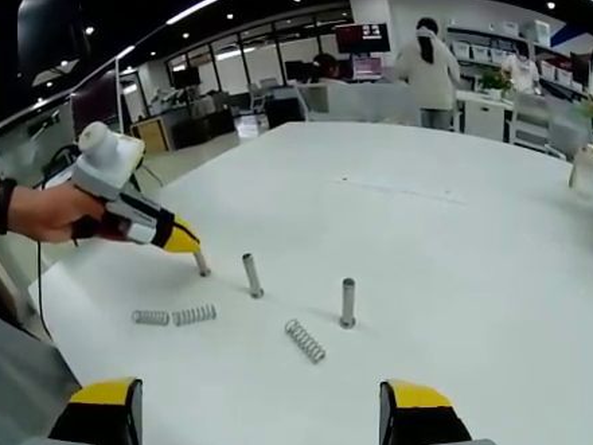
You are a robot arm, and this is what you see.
farther-by pixel (246, 93) vs pixel (162, 354): 525.7 cm.
sensor-to-pixel (231, 378) distance: 23.4 cm.
pixel (252, 132)/pixel (50, 405) closer to camera: Pixel (50, 405).
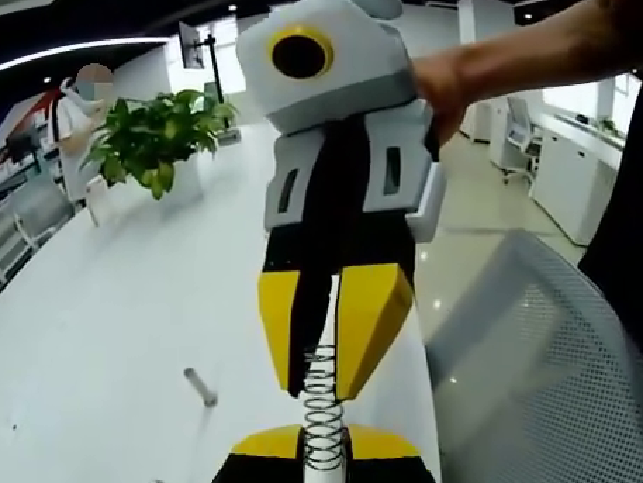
farther-by pixel (182, 207) vs pixel (332, 85): 60.5 cm.
sensor-to-pixel (524, 280) distance: 21.0 cm.
pixel (501, 149)/pixel (193, 296) closer to camera: Pixel (193, 296).
